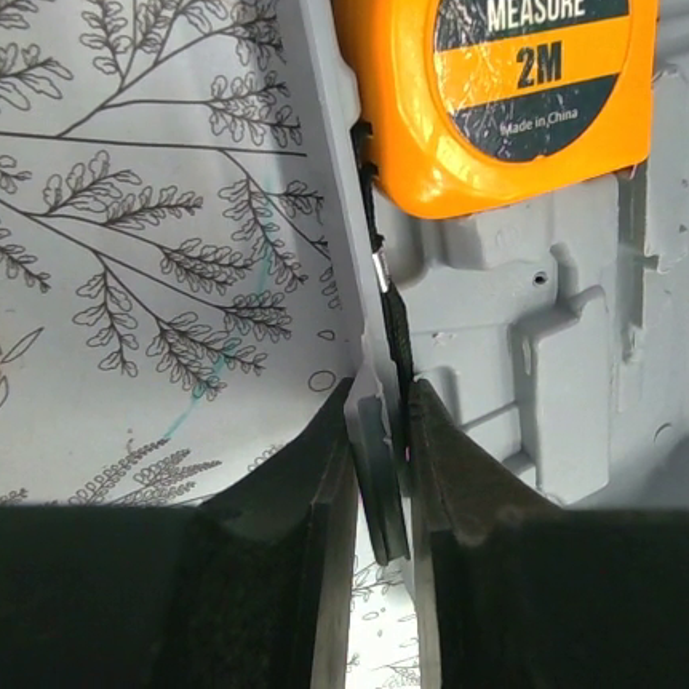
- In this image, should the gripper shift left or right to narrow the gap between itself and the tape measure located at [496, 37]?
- Right.
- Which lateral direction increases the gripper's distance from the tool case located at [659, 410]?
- Left.
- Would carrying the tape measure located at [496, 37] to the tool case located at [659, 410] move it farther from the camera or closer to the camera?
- Farther.
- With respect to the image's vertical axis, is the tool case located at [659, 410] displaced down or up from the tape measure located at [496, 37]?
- Down.
